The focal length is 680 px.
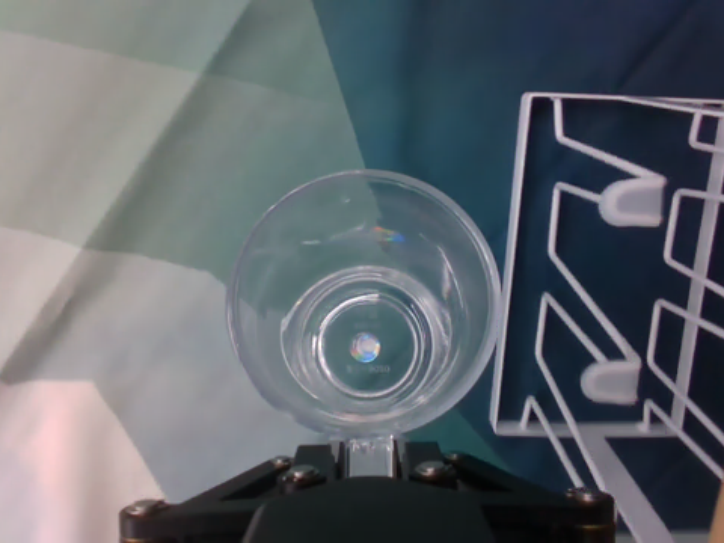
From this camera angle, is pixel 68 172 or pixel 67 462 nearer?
pixel 68 172

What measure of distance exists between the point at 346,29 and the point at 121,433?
0.943 ft

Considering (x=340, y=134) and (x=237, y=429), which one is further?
(x=237, y=429)

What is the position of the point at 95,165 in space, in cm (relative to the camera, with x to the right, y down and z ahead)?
(-15.0, -6.0, 39.1)

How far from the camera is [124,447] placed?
449 mm

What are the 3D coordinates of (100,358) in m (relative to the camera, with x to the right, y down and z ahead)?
(-0.162, 0.054, 0.429)

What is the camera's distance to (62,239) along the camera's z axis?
40.7cm

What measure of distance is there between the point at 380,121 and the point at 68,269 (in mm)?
205

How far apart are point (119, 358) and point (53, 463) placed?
3.48 inches

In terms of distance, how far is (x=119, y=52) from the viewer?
1.215 ft

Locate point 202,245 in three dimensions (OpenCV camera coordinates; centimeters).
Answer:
(-9.4, -1.6, 40.6)

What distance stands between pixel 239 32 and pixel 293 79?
0.04 m

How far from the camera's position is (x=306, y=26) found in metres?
0.37

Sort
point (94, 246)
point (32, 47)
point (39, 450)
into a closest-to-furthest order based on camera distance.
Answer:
point (32, 47)
point (94, 246)
point (39, 450)

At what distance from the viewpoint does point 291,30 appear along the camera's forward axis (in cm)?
37.5

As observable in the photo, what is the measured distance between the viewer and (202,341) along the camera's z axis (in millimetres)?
430

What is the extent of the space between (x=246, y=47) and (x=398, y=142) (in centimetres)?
9.8

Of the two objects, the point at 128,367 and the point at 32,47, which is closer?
the point at 32,47

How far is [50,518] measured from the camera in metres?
0.46

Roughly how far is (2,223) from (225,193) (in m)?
0.13

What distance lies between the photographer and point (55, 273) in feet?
1.36

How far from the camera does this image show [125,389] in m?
0.44

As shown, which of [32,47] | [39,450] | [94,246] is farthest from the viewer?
[39,450]
